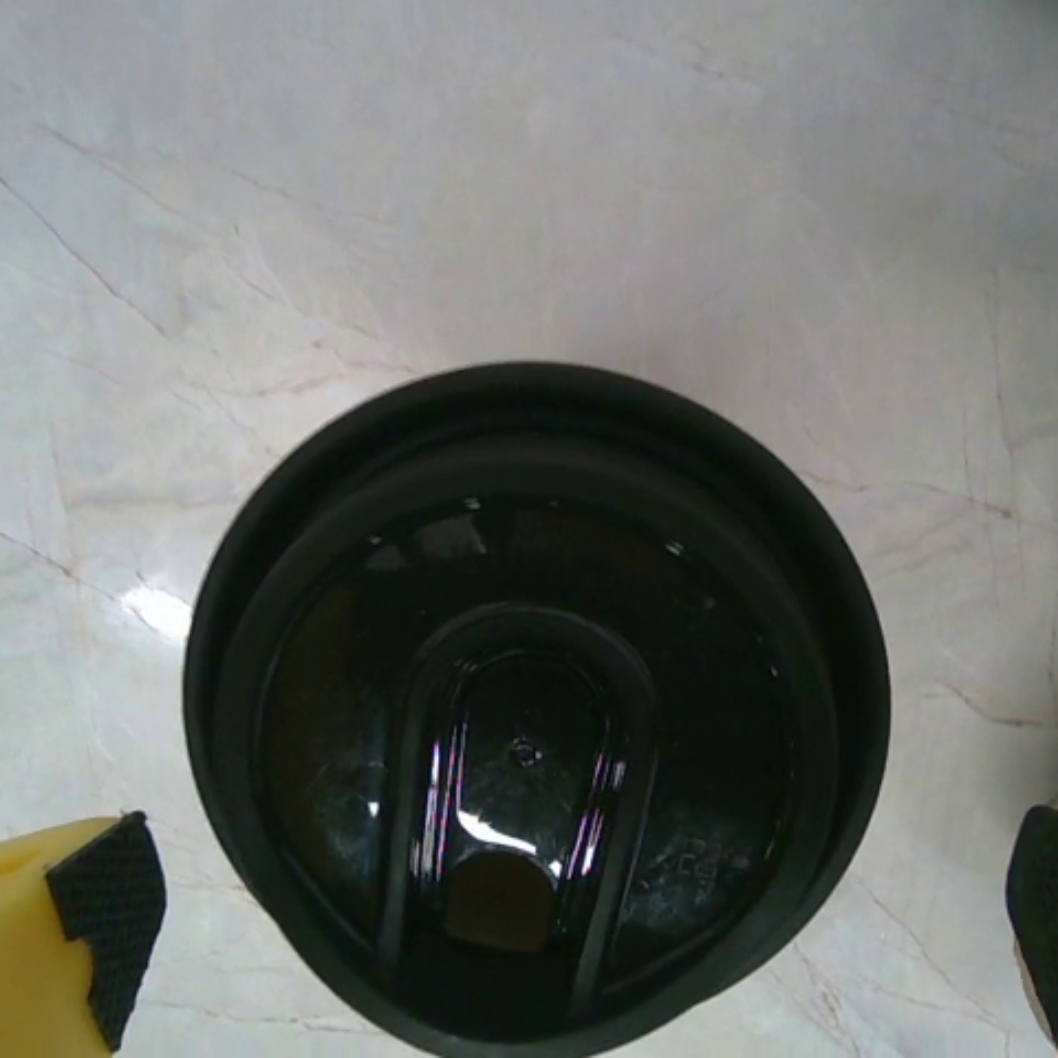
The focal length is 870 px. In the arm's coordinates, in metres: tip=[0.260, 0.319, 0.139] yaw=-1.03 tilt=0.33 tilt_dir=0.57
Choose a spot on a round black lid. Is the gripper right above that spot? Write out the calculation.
Round black lid: pixel (538, 684)
Where the gripper would land: (583, 833)
Error right in the image: about -0.004 m
Error up in the image: about 0.018 m
Image right, in the arm's axes = (cos(yaw), sin(yaw)) = (cos(-1.03), sin(-1.03)) = (0.515, -0.857)
Image up, in the arm's axes = (-sin(yaw), cos(yaw)) = (0.857, 0.515)
Move = error right * image right + error up * image up = -0.004 * (0.515, -0.857) + 0.018 * (0.857, 0.515) = (0.013, 0.013) m
Target = tip + move = (0.260, 0.319) + (0.013, 0.013) = (0.273, 0.332) m
Length of the move = sqrt(0.013^2 + 0.013^2) = 0.018 m
Lined up (within 0.02 m)? 0.018 < 0.02, so yes
